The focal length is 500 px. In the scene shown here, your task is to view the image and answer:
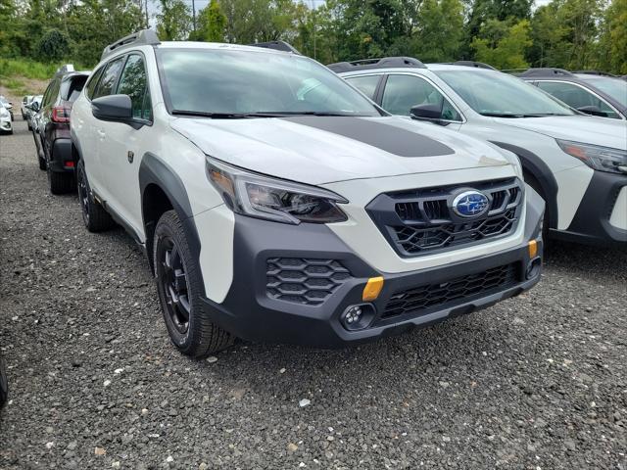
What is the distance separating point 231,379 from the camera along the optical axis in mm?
2531

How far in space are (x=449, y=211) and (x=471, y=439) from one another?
3.22ft

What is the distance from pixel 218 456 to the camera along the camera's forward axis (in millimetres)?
2029

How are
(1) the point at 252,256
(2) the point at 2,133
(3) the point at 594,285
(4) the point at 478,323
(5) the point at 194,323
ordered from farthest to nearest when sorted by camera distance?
(2) the point at 2,133 → (3) the point at 594,285 → (4) the point at 478,323 → (5) the point at 194,323 → (1) the point at 252,256

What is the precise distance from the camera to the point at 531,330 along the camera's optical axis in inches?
122

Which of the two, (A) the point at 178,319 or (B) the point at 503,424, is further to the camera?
(A) the point at 178,319

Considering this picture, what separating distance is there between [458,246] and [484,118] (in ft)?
8.20

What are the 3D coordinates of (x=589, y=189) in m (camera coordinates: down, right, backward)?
(-0.33, 2.00, -3.64)

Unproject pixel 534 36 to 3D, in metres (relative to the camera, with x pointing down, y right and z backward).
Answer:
(-17.32, 19.29, -43.84)

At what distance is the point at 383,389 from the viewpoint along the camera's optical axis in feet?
8.14

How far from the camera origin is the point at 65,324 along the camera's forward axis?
306 cm

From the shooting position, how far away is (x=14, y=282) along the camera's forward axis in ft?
12.2

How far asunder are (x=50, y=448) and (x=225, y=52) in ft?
8.60

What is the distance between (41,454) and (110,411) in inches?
12.6

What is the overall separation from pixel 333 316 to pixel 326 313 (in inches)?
1.2

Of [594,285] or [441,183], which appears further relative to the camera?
[594,285]

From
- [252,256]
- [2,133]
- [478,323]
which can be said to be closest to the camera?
[252,256]

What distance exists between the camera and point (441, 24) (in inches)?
1692

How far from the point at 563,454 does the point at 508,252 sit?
0.90 m

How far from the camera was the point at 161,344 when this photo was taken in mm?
2848

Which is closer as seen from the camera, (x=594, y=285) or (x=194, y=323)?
(x=194, y=323)

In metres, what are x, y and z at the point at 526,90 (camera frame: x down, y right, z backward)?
(-1.48, 2.18, -5.14)

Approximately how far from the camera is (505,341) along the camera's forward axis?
9.70 feet
